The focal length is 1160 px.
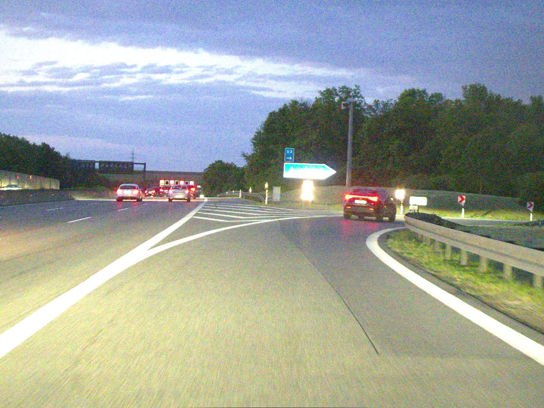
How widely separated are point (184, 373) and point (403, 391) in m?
1.74

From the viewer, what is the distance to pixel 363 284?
17094mm

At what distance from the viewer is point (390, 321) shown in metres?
12.5

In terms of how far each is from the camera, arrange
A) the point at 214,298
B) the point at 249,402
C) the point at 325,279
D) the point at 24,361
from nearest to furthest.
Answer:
the point at 249,402, the point at 24,361, the point at 214,298, the point at 325,279

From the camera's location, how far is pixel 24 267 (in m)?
19.3

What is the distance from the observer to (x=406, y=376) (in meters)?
9.13

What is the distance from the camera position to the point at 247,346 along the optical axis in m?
10.6

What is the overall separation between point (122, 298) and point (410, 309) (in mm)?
3549

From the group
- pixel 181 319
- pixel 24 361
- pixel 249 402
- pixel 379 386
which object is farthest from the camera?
pixel 181 319

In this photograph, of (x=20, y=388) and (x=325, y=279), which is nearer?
(x=20, y=388)

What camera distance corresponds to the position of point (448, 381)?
8.87 metres

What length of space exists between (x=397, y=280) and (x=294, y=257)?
16.0ft

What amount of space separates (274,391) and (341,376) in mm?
899

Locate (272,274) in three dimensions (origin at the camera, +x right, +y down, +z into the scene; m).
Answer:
(0.01, 1.12, 18.54)

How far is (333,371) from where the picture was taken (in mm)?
9167

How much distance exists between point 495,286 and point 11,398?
34.6ft

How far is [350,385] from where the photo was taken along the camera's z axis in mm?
8726

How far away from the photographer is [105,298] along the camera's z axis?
1443 cm

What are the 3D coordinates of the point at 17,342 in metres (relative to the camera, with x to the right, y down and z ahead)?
(-2.31, 1.25, 10.59)

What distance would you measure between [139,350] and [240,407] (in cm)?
257

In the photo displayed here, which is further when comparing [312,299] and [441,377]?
[312,299]

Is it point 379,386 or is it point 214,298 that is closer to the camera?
point 379,386

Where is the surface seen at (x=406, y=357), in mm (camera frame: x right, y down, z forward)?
(1161, 1319, 10079)
